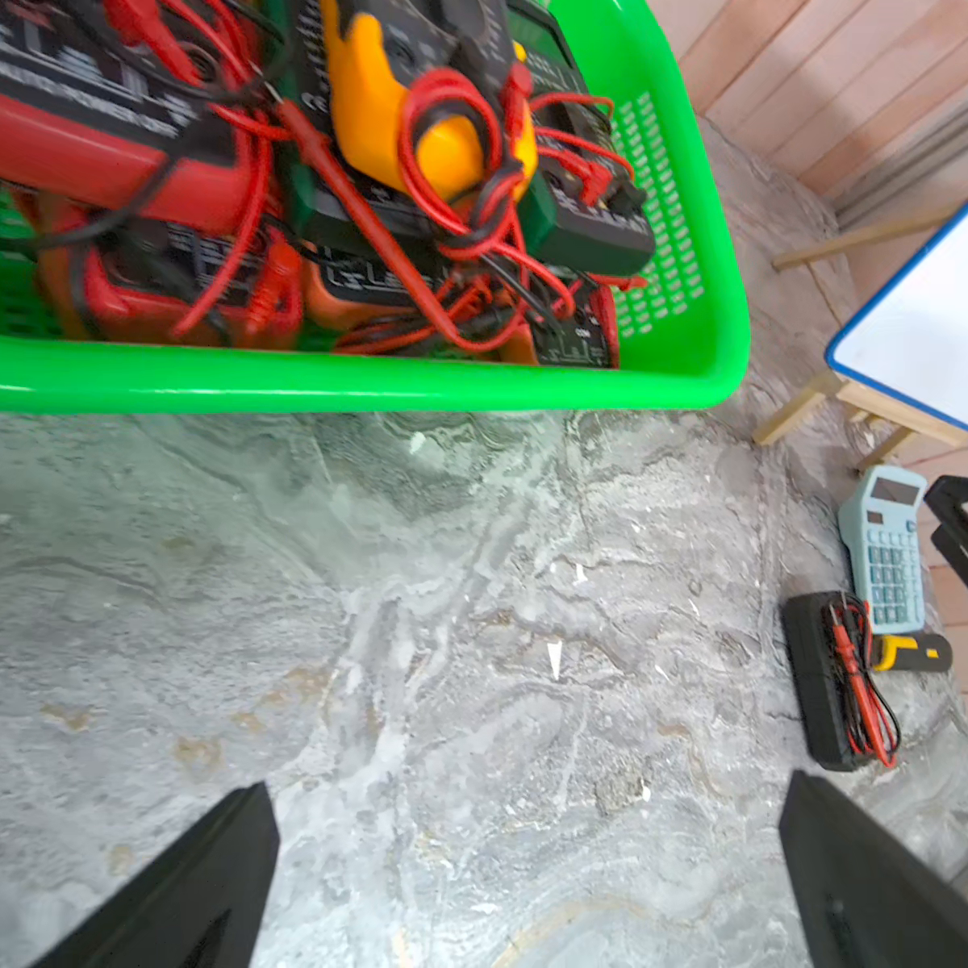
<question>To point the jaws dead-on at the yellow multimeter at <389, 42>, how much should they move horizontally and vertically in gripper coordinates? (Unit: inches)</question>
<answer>1.6 inches left / 5.0 inches up</answer>
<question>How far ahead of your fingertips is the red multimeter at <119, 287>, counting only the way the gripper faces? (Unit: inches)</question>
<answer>4.3 inches</answer>
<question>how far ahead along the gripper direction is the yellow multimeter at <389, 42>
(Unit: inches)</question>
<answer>5.4 inches</answer>
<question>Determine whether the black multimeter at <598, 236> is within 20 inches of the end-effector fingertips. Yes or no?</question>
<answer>Yes</answer>
